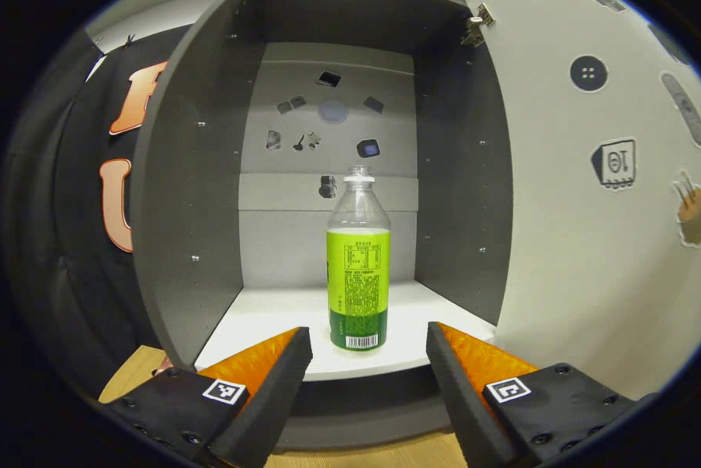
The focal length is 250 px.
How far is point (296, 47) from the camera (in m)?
0.463
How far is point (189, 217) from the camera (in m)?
0.221
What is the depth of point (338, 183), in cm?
48.6
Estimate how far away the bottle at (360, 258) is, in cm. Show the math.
Physical size ~ 6.0 cm
Edge pixels: (327, 258), (390, 258)
Size in the image = 390 - 327 = 63 px
Distance = focal length * physical size / size in the image = 250 * 6.0 / 63 = 23.8 cm
